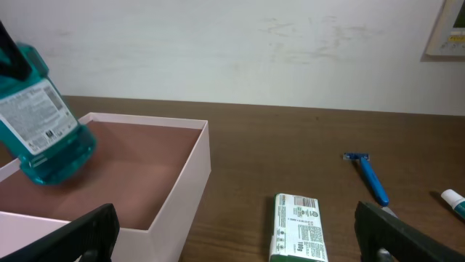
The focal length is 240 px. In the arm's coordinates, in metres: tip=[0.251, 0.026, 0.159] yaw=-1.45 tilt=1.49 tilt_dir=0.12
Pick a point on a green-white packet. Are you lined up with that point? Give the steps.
Green-white packet: at (297, 227)
Going straight down, the gripper lands: below the picture
Offset right in the picture ~ 0.075 m
Offset up in the picture ~ 0.111 m
Picture right, in the arm's axes = (cos(yaw), sin(yaw)) = (cos(-1.45), sin(-1.45)) = (0.121, -0.993)
Picture up, in the arm's axes = (-sin(yaw), cos(yaw)) = (0.993, 0.121)
Move = offset right * picture right + offset up * picture up = 0.075 * (0.121, -0.993) + 0.111 * (0.993, 0.121) = (0.119, -0.061) m
Goal = tip + move = (0.251, 0.026) + (0.119, -0.061) = (0.370, -0.035) m
Distance to move = sqrt(0.119**2 + (-0.061)**2) = 0.134 m
Lined up (within 0.02 m)? 0.134 >= 0.02, so no
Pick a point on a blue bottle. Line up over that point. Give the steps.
Blue bottle: at (43, 131)
Going straight down, the gripper lands: below the picture
Offset right in the picture ~ -0.185 m
Offset up in the picture ~ 0.135 m
Picture right, in the arm's axes = (cos(yaw), sin(yaw)) = (cos(-1.45), sin(-1.45)) = (0.121, -0.993)
Picture up, in the arm's axes = (-sin(yaw), cos(yaw)) = (0.993, 0.121)
Move = offset right * picture right + offset up * picture up = -0.185 * (0.121, -0.993) + 0.135 * (0.993, 0.121) = (0.112, 0.200) m
Goal = tip + move = (0.251, 0.026) + (0.112, 0.200) = (0.363, 0.226) m
Distance to move = sqrt(0.112**2 + 0.200**2) = 0.229 m
Lined up before the move (within 0.02 m)? 0.229 >= 0.02, so no
